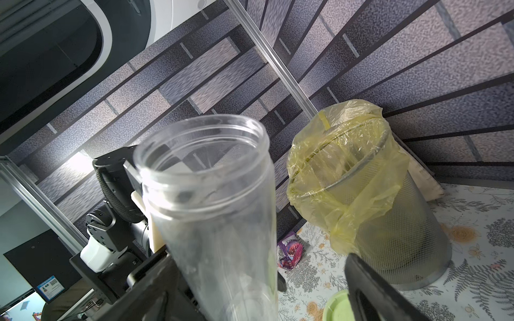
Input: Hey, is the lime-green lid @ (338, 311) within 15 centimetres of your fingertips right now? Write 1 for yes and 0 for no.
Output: 0
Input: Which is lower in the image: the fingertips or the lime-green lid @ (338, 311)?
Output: the lime-green lid @ (338, 311)
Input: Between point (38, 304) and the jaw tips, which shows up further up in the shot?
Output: the jaw tips
